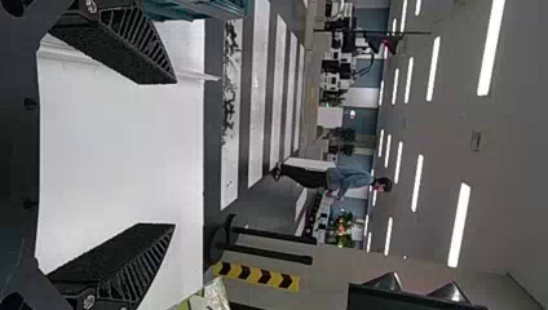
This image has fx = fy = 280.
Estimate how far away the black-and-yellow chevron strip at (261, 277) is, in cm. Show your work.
True span ≈ 77.4 cm
Edge pixels: (213, 268), (298, 284)
Apparent span = sqrt((298 - 213)^2 + (284 - 268)^2) = 86 px
Distance from the camera = focal length * true span / apparent span = 280 * 77.4 / 86 = 252.0 cm
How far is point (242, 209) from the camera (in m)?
3.201
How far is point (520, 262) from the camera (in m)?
2.476
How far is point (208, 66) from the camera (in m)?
2.142
